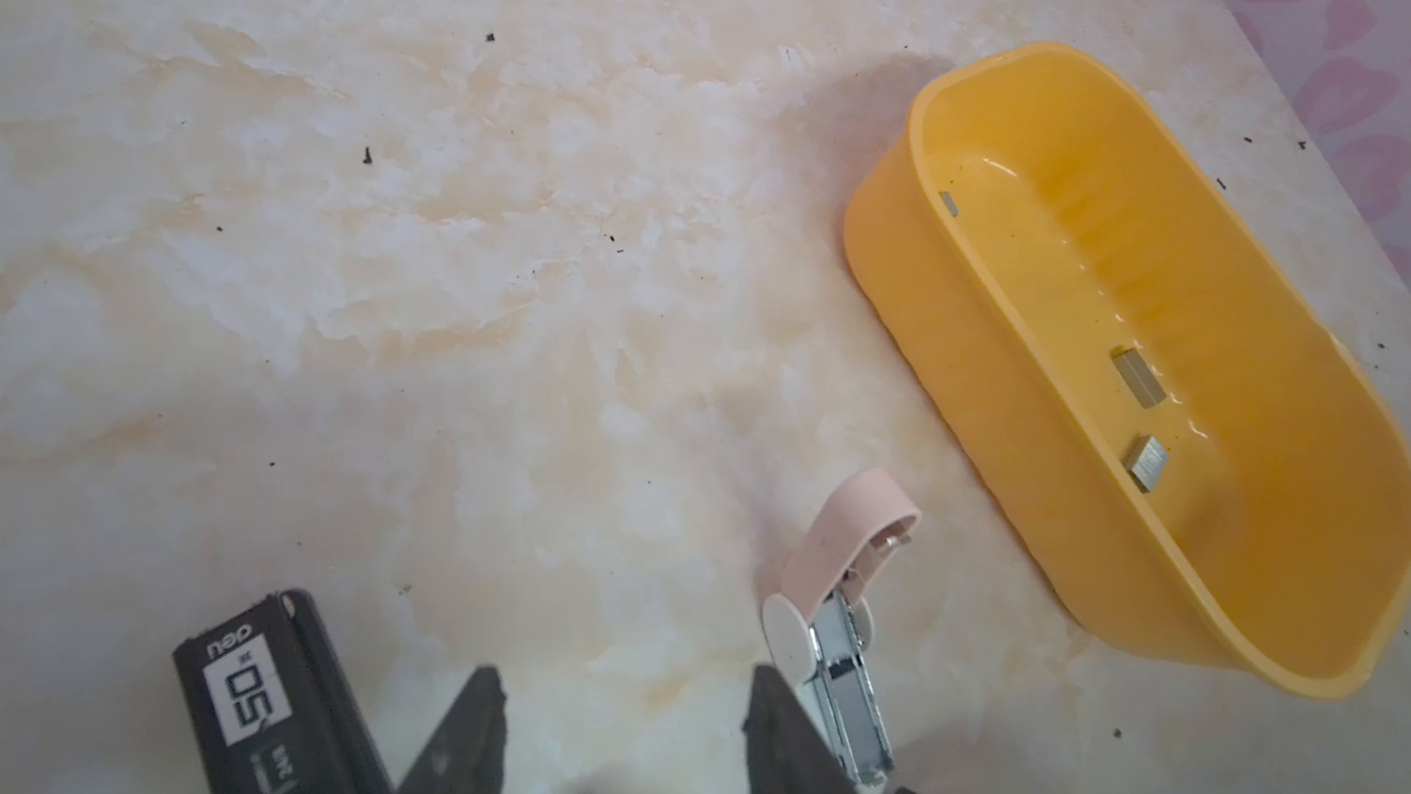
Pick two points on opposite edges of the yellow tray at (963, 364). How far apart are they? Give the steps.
Physical size ≈ 16.6 cm
Opposite edges: (990, 494), (1290, 283)
Size in pixels = sqrt((1290 - 990)^2 + (494 - 283)^2) = 367 px
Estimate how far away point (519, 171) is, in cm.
26.2
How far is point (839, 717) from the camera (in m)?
0.211
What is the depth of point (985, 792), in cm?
22.5
